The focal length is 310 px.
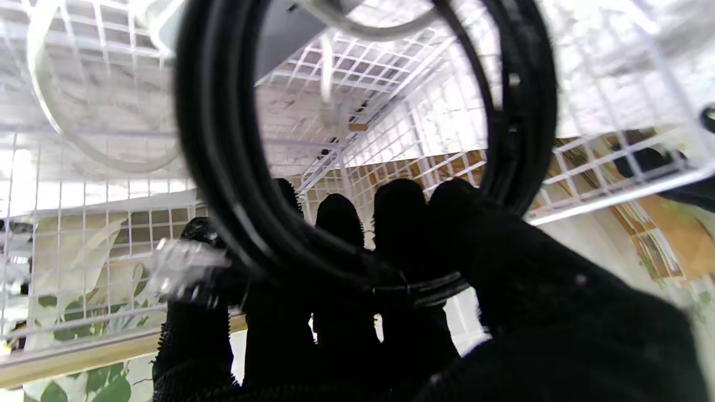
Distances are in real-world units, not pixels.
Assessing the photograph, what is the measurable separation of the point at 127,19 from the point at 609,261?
97.9 centimetres

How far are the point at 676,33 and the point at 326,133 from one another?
375 millimetres

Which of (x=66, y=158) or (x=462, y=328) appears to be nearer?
(x=66, y=158)

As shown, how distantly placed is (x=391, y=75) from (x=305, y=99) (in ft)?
0.271

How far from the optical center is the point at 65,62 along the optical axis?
18.8 cm

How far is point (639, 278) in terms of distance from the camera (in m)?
0.731

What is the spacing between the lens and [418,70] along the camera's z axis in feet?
0.913

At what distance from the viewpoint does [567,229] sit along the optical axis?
2.515ft

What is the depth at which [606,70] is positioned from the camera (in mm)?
349

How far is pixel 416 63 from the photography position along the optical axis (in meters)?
0.269

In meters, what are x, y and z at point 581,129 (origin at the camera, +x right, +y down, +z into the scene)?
(0.412, -0.132, 0.537)

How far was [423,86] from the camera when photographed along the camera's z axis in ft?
1.009

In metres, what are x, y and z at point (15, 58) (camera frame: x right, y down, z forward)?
(-0.200, -0.088, 0.178)

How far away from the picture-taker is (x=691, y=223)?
2.697 feet

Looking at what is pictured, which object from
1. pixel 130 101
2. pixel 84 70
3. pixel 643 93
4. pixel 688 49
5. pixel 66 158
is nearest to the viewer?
pixel 84 70

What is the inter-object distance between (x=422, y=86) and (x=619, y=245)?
2.596 ft

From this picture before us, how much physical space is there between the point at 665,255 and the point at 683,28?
0.723 meters

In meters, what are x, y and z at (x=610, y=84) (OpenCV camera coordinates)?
(0.334, -0.153, 0.385)

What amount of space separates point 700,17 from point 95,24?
502 millimetres

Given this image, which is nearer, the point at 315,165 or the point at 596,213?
the point at 315,165

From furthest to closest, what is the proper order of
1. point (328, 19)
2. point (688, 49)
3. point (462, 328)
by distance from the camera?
point (462, 328) → point (688, 49) → point (328, 19)

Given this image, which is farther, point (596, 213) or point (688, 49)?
point (596, 213)

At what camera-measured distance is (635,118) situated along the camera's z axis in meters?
0.524
